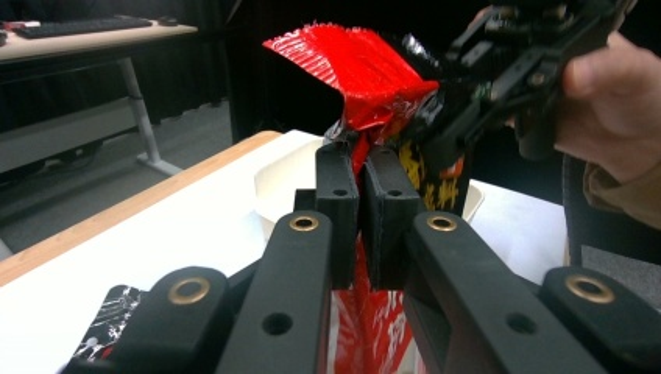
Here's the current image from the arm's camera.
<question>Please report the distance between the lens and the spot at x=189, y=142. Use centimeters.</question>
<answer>212.7 cm.</answer>
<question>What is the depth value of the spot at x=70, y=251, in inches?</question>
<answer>15.9 in.</answer>
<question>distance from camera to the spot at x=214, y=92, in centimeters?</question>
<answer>262.3 cm.</answer>
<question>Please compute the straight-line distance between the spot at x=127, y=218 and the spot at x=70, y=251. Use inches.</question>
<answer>3.4 in.</answer>
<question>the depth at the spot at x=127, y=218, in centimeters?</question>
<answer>48.1 cm.</answer>
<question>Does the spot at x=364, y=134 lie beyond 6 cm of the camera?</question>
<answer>Yes.</answer>
